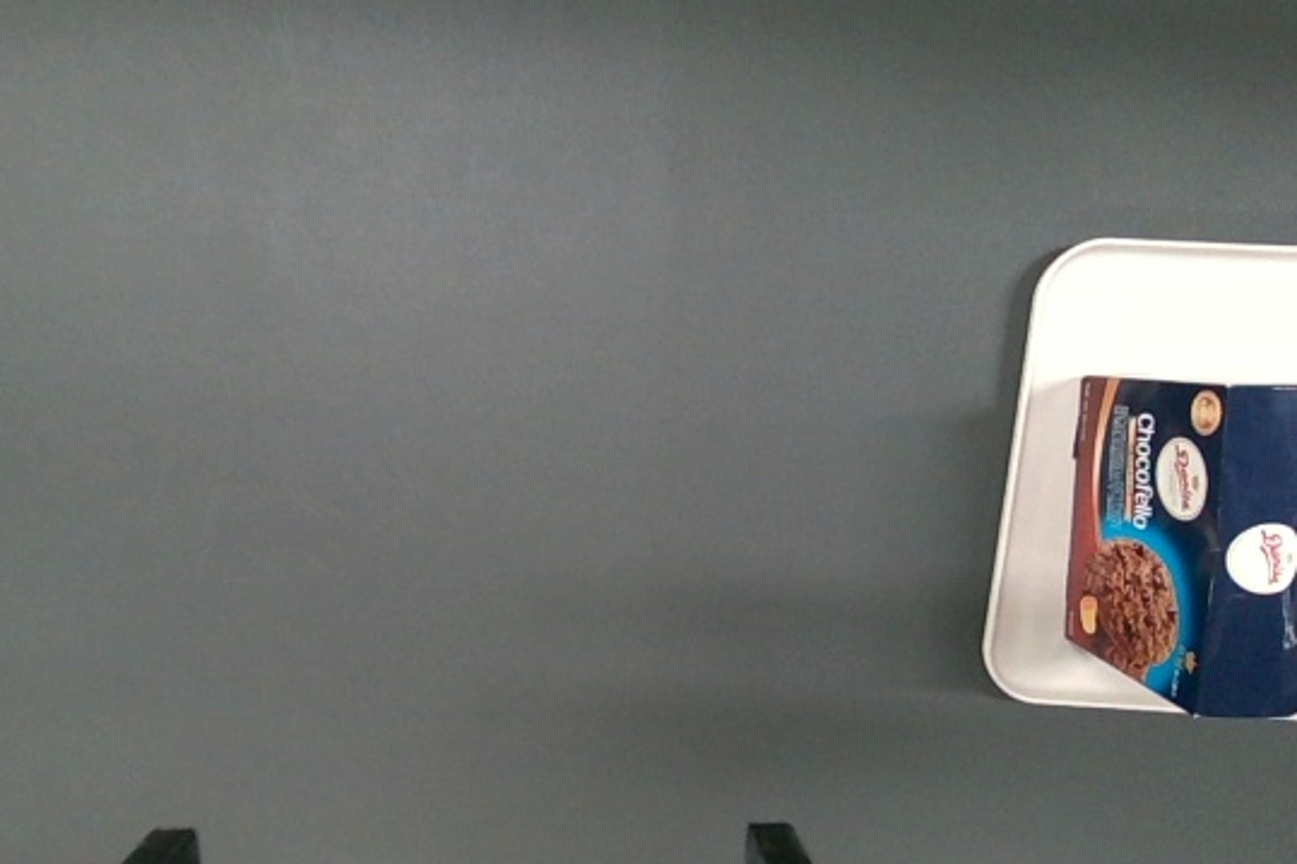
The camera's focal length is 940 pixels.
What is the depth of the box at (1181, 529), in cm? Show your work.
Physical size ≈ 14.6 cm
Edges: (1181, 383), (1181, 706)
Size in pixels = 706 − 383 = 323 px
Distance = focal length × physical size ÷ size in pixels = 940 × 14.6 ÷ 323 = 42.5 cm
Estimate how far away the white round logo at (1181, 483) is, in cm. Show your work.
Physical size ≈ 3.7 cm
Edges: (1181, 439), (1181, 521)
Size in pixels = 521 − 439 = 82 px
Distance = focal length × physical size ÷ size in pixels = 940 × 3.7 ÷ 82 = 42.4 cm
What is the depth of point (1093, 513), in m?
0.49
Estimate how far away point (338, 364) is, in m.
0.54
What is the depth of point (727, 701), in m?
0.57
